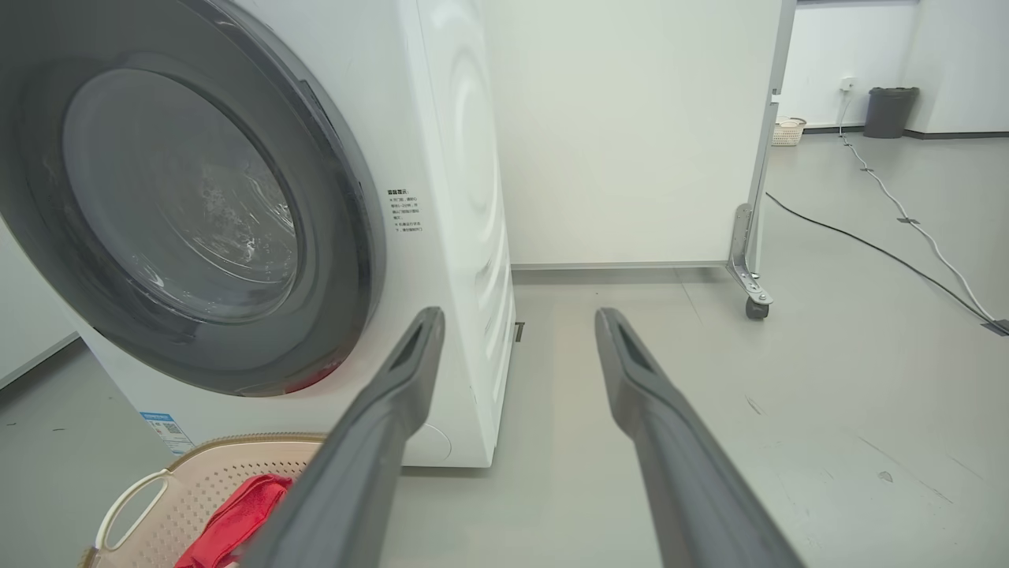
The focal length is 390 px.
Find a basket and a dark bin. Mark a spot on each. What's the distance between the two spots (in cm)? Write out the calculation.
Basket: pixel (201, 480), depth ≈ 49.8 cm
Dark bin: pixel (891, 101), depth ≈ 200.4 cm
Offset across the image ≈ 282.6 cm
Depth offset = 200.4 − 49.8 = 150.6 cm
Distance = √(offset across the image² + depth offset²) = √(282.6² + 150.6²) = 320.2 cm
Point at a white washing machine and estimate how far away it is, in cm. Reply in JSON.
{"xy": [250, 182], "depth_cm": 40.3}
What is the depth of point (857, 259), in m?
0.983
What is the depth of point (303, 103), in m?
0.292
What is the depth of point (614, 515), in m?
0.494
